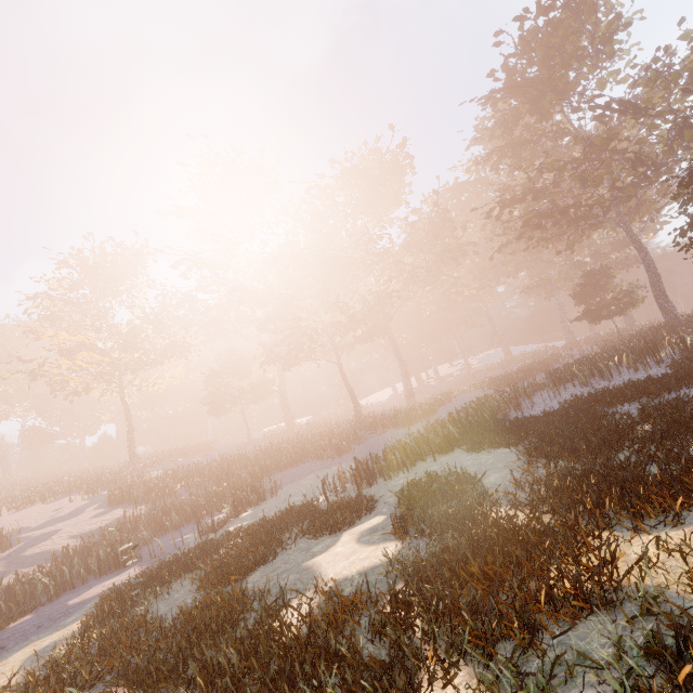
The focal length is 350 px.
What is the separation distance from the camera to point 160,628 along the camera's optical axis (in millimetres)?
7566

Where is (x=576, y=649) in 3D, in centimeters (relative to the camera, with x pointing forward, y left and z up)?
(362, -241, -316)

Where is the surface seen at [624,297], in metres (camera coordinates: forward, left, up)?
(31.92, -25.59, 4.54)

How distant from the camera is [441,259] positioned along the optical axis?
138 ft

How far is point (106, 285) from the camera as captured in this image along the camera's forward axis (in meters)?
39.3

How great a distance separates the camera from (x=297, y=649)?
487 cm

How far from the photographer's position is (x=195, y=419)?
2491 inches

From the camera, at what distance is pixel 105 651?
24.9 ft

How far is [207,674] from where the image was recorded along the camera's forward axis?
531 centimetres

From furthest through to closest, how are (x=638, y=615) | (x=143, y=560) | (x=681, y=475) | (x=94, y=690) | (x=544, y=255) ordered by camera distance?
(x=544, y=255)
(x=143, y=560)
(x=94, y=690)
(x=681, y=475)
(x=638, y=615)

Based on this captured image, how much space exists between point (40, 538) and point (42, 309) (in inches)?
1147

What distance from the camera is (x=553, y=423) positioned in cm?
1247

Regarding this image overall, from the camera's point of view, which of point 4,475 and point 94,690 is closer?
point 94,690

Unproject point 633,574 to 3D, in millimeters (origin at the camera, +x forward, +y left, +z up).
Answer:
(4332, -3594, -2850)

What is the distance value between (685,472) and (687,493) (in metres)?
0.80

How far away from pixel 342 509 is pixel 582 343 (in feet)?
160

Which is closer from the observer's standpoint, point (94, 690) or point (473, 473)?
point (94, 690)

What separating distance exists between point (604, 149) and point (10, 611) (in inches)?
1602

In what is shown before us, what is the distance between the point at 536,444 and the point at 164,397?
257 ft

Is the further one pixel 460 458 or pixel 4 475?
pixel 4 475

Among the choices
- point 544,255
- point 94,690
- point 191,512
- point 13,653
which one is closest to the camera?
point 94,690

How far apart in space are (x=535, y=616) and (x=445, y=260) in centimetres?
4419

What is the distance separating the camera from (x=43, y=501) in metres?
32.8
